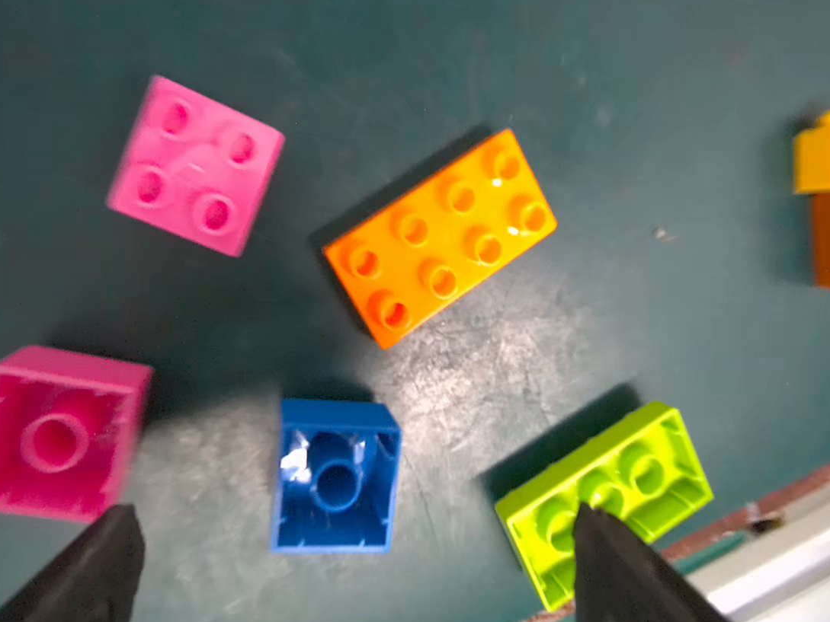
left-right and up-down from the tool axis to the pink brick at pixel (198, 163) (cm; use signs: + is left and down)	+4.0, -5.0
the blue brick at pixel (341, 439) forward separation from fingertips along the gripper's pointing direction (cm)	4.1
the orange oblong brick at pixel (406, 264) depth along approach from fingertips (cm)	6.6
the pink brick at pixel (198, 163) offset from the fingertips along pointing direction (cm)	5.8
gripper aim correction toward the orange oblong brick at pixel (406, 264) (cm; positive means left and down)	-1.3, -2.0
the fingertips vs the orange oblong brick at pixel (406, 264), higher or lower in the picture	lower
